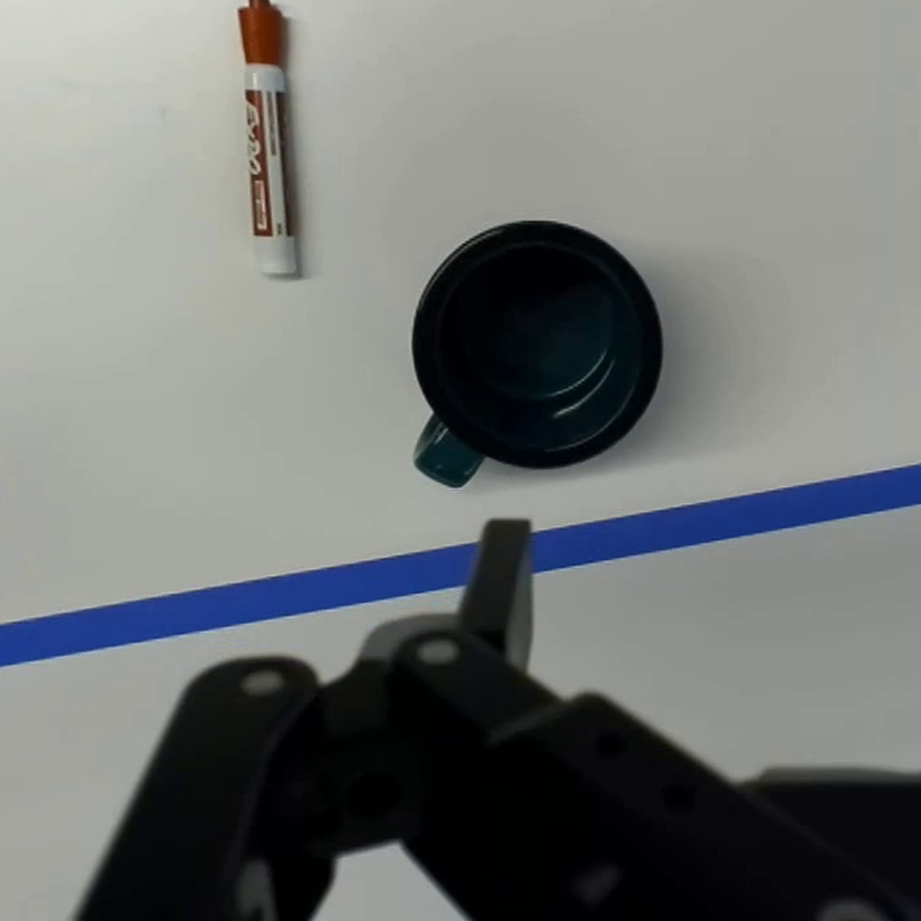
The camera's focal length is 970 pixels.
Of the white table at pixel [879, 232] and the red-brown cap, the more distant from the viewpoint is the white table.
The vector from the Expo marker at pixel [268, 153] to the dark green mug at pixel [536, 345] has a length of 0.150 metres.
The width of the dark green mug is 0.103 metres.
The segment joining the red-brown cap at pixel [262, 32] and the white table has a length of 0.306 metres.
